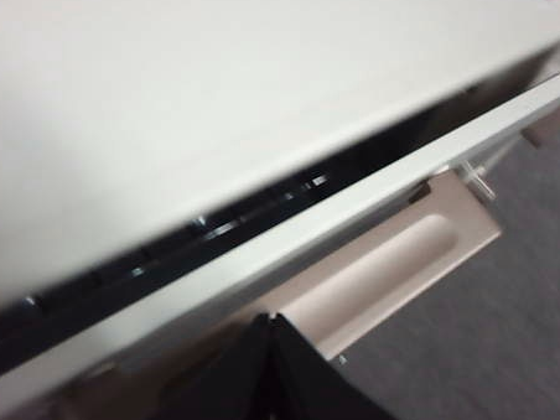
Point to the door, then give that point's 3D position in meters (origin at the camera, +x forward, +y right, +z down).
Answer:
[446,150], at (0.176, 0.052, -0.018)

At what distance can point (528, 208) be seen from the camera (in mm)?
444

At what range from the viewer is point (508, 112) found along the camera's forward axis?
0.19 meters

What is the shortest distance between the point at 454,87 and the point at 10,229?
0.14 meters

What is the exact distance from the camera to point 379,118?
0.552 ft

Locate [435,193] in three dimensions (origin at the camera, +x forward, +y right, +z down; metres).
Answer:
(0.175, 0.048, -0.005)

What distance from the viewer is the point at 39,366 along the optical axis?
114 millimetres

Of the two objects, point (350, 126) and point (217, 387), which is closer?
point (217, 387)

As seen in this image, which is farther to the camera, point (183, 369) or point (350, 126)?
point (350, 126)

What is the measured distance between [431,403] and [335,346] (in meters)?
0.23

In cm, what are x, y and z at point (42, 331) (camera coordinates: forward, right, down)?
(13.1, -5.6, 2.9)

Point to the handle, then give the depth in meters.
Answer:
[397, 263], 0.158 meters

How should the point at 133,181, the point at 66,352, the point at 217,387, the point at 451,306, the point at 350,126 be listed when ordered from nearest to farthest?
the point at 217,387
the point at 66,352
the point at 133,181
the point at 350,126
the point at 451,306

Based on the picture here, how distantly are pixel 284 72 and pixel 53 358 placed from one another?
101 millimetres

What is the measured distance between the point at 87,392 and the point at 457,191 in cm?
12.0

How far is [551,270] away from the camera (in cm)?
41.5

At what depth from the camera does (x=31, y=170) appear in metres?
0.13

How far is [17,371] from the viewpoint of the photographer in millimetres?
112

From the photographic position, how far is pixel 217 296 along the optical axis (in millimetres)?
133
